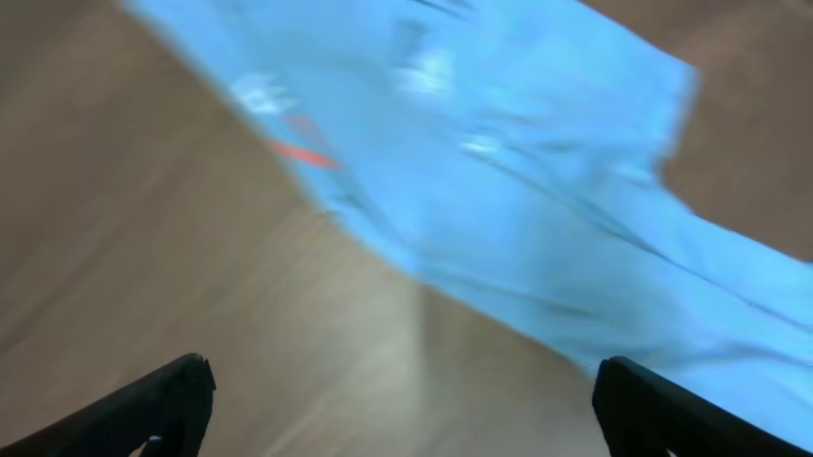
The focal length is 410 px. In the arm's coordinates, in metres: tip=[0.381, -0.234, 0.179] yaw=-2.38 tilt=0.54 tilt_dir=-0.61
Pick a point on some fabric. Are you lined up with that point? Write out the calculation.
Fabric: pixel (466, 119)
Where the gripper would land: (435, 305)
Offset right in the image ≈ 0.022 m
Offset up in the image ≈ 0.129 m
Image right, in the arm's axes = (cos(yaw), sin(yaw)) = (cos(-2.38), sin(-2.38)) = (-0.724, -0.690)
Image up, in the arm's axes = (-sin(yaw), cos(yaw)) = (0.690, -0.724)
Move = offset right × image right + offset up × image up = 0.022 × (-0.724, -0.690) + 0.129 × (0.690, -0.724) = (0.073, -0.109) m
Goal = tip + move = (0.381, -0.234) + (0.073, -0.109) = (0.454, -0.343) m
Distance to move = √(0.073² + (-0.109)²) = 0.131 m
Lined up (within 0.02 m)? 0.131 ≥ 0.02, so no
